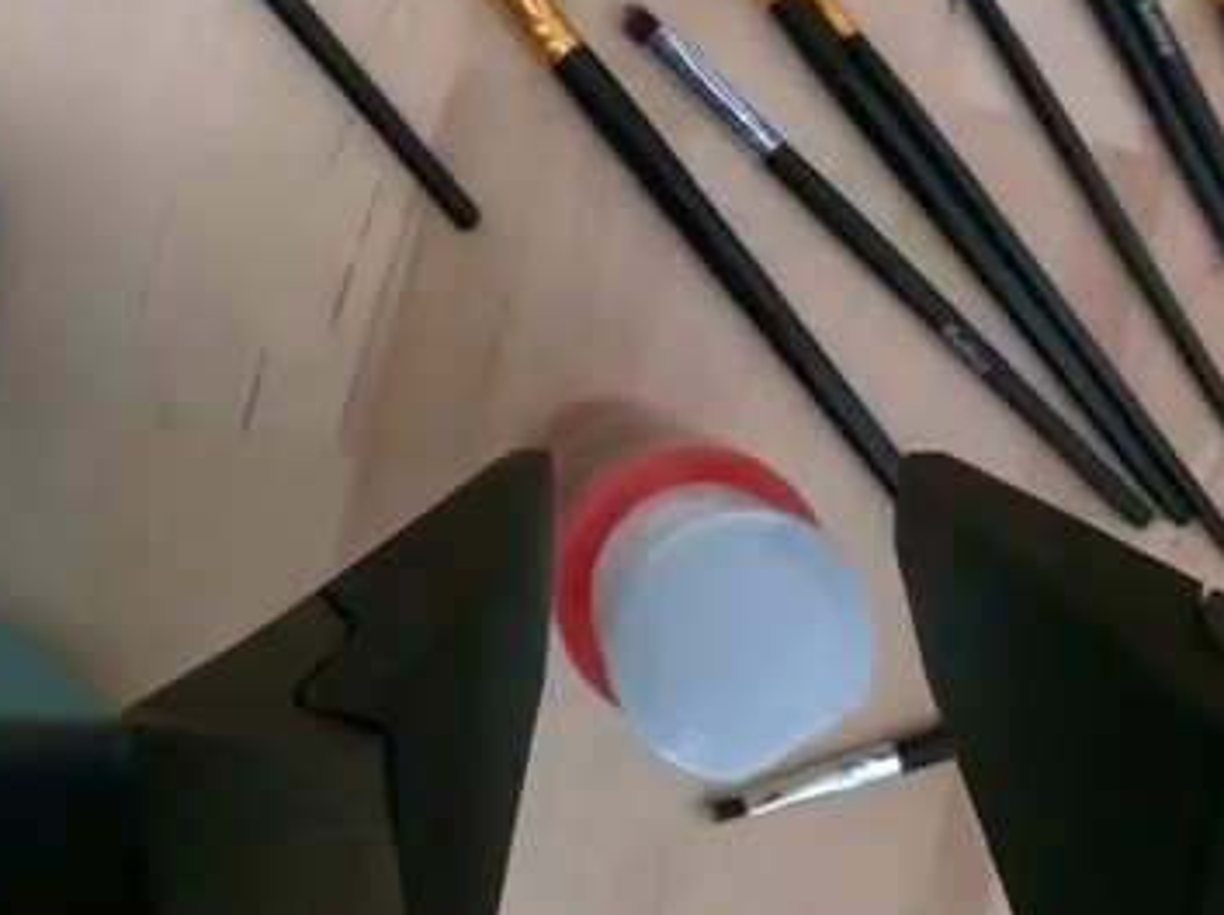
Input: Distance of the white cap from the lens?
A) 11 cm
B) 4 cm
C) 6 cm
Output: A) 11 cm
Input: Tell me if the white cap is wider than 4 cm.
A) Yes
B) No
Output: B) No
